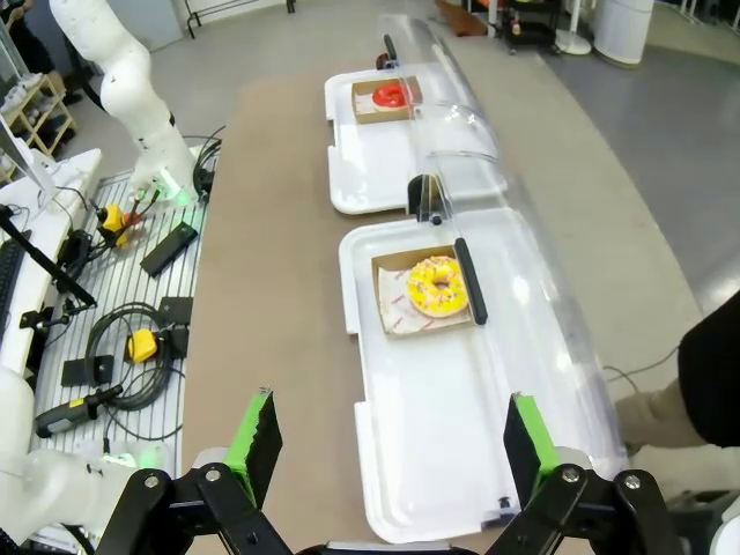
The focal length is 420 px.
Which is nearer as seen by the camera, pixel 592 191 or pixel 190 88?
pixel 592 191

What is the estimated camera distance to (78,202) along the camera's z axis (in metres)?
0.979

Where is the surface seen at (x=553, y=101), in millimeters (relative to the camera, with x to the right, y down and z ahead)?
(1130, -1151, 2254)

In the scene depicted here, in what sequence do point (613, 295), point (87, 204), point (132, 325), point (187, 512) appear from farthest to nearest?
point (613, 295), point (87, 204), point (132, 325), point (187, 512)

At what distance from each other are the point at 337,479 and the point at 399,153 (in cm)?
57.8

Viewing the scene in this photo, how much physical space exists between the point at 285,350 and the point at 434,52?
0.588 metres

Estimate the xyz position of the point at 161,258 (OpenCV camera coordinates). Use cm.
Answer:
(-47.9, -6.6, 87.9)

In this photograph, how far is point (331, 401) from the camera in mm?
539

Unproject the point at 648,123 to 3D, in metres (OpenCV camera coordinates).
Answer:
(1.770, -1.047, 2.119)

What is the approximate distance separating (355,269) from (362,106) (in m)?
0.438

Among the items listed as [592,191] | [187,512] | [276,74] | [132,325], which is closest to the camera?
[187,512]

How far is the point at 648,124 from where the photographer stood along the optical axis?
2.112 meters

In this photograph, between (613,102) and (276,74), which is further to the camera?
(276,74)

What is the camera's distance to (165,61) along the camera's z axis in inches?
123.62

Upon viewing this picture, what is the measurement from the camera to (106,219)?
0.884m

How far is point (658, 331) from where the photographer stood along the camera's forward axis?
1431 millimetres

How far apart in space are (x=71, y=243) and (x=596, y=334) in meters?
1.779

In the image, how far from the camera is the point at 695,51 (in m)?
2.702

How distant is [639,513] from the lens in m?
0.069

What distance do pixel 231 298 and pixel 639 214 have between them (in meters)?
1.932

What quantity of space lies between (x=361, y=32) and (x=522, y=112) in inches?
60.61

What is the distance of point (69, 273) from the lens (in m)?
0.872

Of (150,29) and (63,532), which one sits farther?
(150,29)
